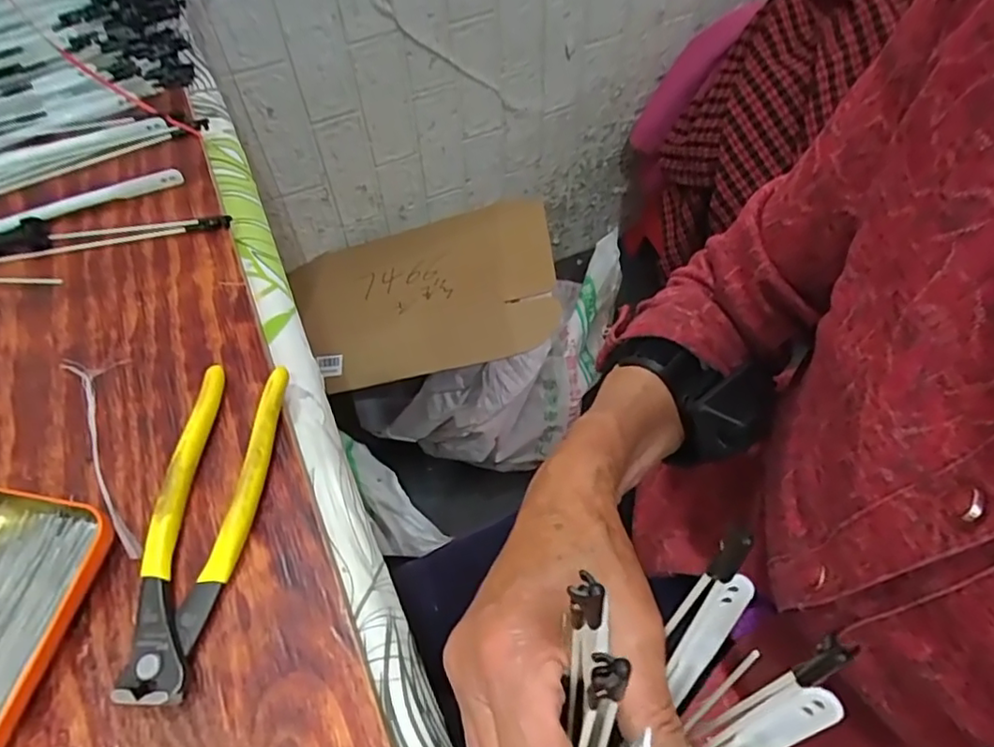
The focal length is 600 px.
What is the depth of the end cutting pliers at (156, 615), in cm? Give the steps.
Opposite edges: (278, 365), (164, 706)
True span across the view: about 17.6 cm
Span in pixels = sqrt((278 - 164)^2 + (706 - 365)^2) = 360 px
Distance = focal length * true span / span in pixels = 600 * 17.6 / 360 = 29.3 cm
